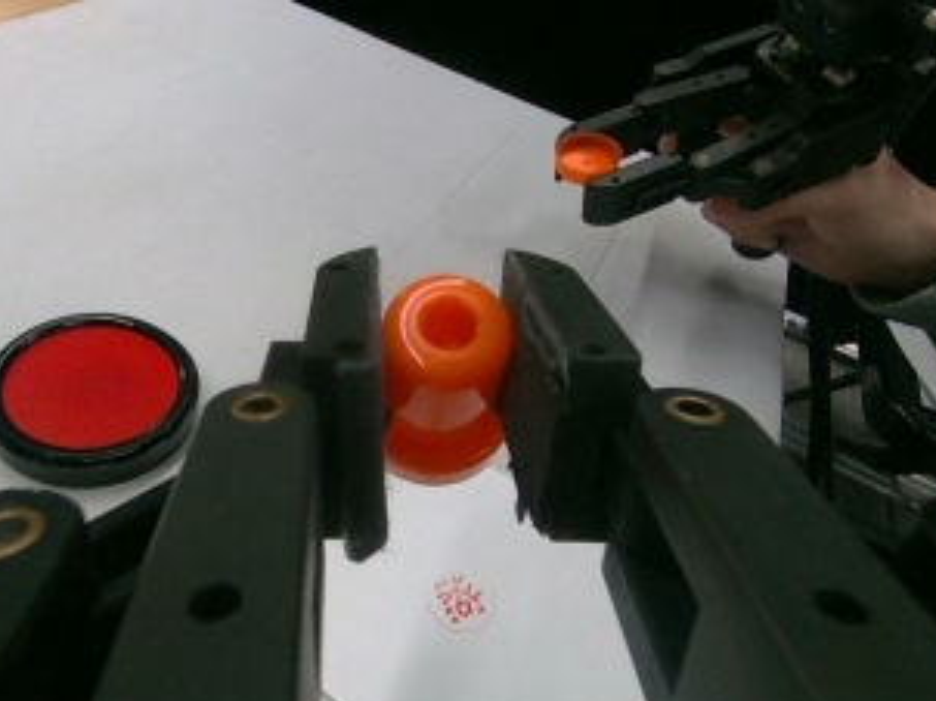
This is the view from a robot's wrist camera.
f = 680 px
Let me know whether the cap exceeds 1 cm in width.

yes

